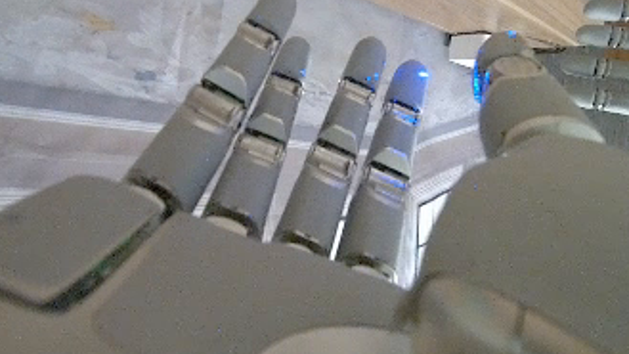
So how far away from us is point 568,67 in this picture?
0.347 meters

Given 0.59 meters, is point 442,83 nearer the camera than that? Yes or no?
No

